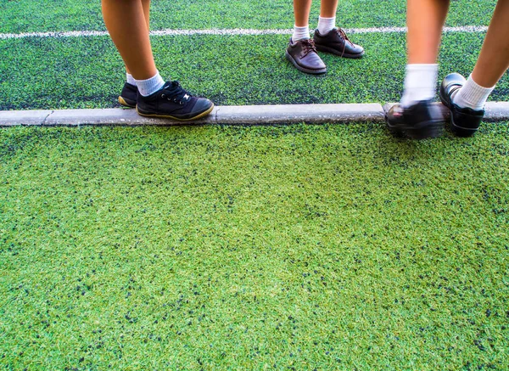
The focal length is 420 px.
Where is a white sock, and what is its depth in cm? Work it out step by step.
Pixel: (419, 83)
Opposite edges: (404, 107), (434, 64)
Size in pixels = sqrt((434 - 404)**2 + (107 - 64)**2) = 52 px
Actual size ~ 13.1 cm
Distance from the camera = focal length * actual size / size in pixels = 420 * 13.1 / 52 = 105.8 cm
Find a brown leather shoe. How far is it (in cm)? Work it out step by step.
Pixel: (337, 43)
Opposite edges: (313, 36), (363, 53)
Size in pixels = sqrt((363 - 313)**2 + (53 - 36)**2) = 53 px
Actual size ~ 20.2 cm
Distance from the camera = focal length * actual size / size in pixels = 420 * 20.2 / 53 = 160.1 cm
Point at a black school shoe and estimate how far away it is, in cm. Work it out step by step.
Pixel: (173, 103)
Opposite edges: (137, 102), (213, 106)
Size in pixels = sqrt((213 - 137)**2 + (106 - 102)**2) = 76 px
Actual size ~ 23.6 cm
Distance from the camera = focal length * actual size / size in pixels = 420 * 23.6 / 76 = 130.4 cm
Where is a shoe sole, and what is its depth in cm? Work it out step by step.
Pixel: (175, 117)
Opposite edges: (138, 114), (211, 111)
Size in pixels = sqrt((211 - 138)**2 + (114 - 111)**2) = 73 px
Actual size ~ 22.8 cm
Distance from the camera = focal length * actual size / size in pixels = 420 * 22.8 / 73 = 131.2 cm
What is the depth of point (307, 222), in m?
1.038
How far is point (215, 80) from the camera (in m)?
1.534
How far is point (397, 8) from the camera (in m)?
2.003
